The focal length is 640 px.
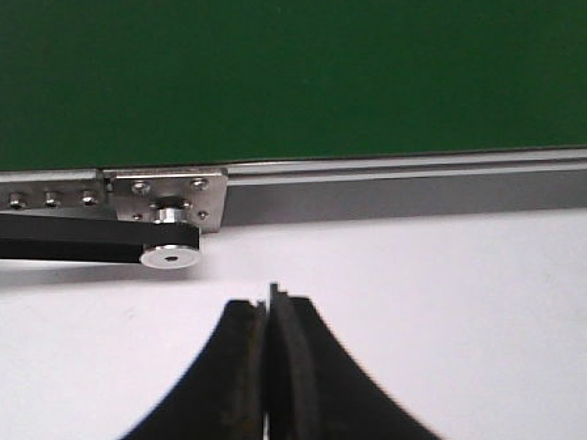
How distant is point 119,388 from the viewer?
0.298 m

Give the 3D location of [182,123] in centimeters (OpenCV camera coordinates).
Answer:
(-4.8, -4.2, 27.8)

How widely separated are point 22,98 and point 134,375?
0.135 metres

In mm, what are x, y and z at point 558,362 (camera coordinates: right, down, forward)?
(132, 71, 334)

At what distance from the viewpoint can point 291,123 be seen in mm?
286

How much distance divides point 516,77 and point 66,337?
9.74 inches

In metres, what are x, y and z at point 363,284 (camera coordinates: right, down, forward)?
(0.036, 0.033, 0.335)

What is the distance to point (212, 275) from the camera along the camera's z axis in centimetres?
32.5

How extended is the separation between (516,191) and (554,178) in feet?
0.071

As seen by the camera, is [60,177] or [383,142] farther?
[383,142]

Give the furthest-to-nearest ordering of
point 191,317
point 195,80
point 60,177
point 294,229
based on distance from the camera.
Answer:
point 294,229 > point 191,317 > point 195,80 > point 60,177

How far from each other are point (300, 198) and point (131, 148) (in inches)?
3.51

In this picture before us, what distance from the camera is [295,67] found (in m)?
0.297

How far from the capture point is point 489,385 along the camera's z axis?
32.4 cm

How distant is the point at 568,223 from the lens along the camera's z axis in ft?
1.204

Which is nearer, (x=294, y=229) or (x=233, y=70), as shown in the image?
(x=233, y=70)

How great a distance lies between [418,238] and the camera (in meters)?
0.351

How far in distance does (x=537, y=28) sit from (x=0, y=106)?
0.258 metres

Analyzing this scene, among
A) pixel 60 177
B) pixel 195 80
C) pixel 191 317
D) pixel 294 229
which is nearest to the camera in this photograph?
pixel 60 177

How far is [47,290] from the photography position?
310 millimetres

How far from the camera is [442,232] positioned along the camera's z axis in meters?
0.354

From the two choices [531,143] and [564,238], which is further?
[564,238]

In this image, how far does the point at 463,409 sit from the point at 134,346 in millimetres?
160
